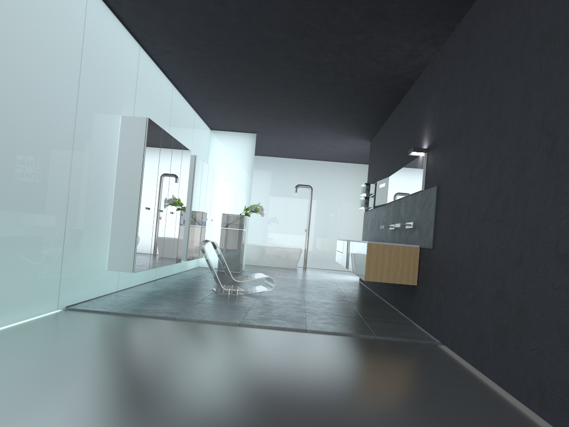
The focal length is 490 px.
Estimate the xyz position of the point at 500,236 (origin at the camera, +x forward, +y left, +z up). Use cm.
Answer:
(418, -183, -10)

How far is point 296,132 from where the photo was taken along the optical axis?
12.9 m

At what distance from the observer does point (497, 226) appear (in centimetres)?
426

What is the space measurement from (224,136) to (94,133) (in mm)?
7459

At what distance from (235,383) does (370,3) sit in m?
4.42

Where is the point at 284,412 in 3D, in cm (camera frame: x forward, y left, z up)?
(304, 0, -116)

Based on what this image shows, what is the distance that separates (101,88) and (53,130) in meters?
1.35

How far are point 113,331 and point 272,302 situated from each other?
3.24 m

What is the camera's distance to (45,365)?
359 centimetres

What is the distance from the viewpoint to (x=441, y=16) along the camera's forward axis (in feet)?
19.0

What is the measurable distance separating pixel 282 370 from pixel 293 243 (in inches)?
522

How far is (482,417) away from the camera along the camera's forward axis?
325 cm

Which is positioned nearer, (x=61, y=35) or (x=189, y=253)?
(x=61, y=35)

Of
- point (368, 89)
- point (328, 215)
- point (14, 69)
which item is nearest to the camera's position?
point (14, 69)

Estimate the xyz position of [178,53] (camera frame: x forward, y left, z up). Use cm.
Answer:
(777, 168, 270)

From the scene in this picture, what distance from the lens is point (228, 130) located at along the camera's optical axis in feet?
44.3

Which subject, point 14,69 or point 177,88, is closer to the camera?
point 14,69

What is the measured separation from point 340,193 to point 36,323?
1322cm

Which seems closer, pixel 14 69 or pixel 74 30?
pixel 14 69

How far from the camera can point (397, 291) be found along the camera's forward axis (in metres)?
8.25

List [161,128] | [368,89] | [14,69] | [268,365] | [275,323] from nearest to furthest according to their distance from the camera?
[268,365], [14,69], [275,323], [161,128], [368,89]

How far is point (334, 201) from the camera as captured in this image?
17.2 m

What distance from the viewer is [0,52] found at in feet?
13.8
